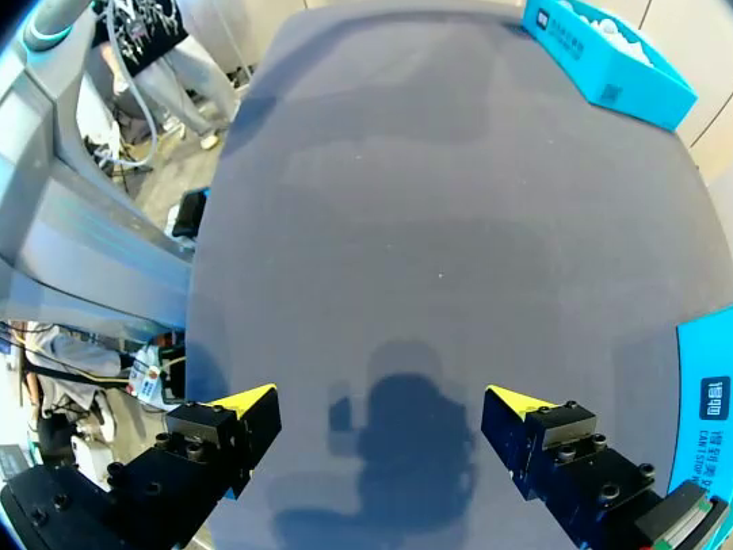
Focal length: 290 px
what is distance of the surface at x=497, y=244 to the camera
27.8 centimetres.
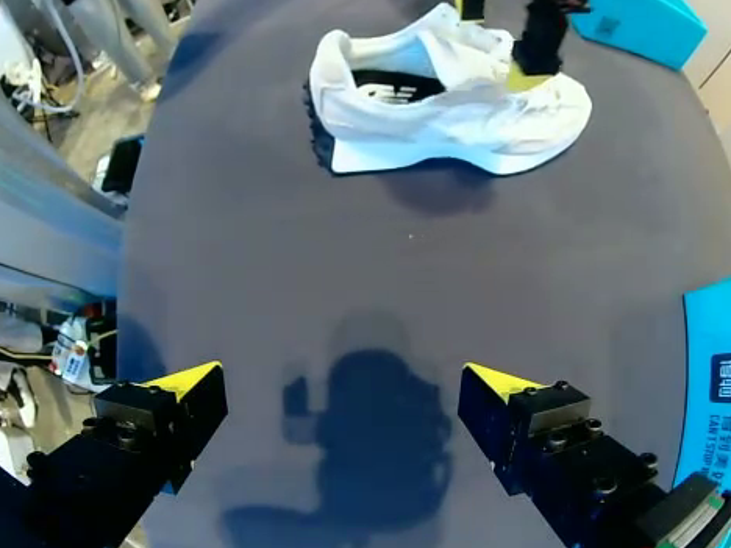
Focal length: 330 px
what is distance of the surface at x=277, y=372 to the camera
26.3 centimetres.
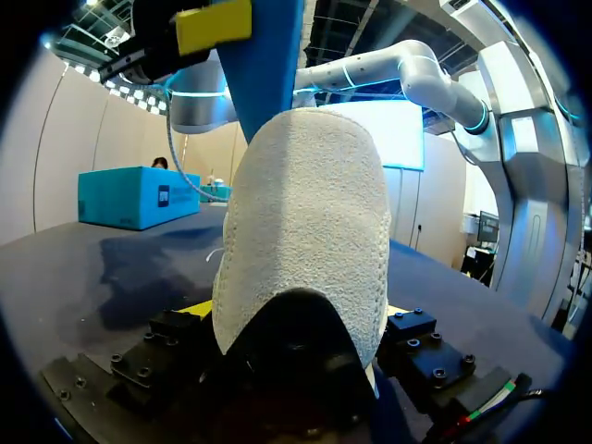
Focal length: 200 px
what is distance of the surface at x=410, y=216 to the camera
213.0 centimetres.
